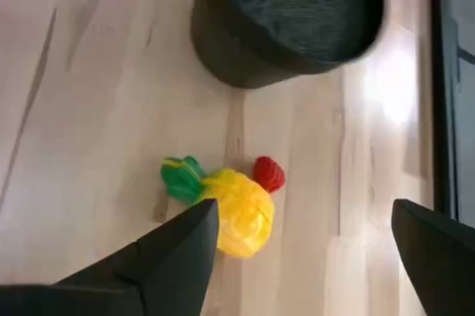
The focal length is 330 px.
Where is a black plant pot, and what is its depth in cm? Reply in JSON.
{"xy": [285, 21], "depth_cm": 19.0}
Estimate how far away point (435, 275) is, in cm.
8.3
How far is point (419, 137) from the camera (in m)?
0.37
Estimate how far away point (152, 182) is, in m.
0.22
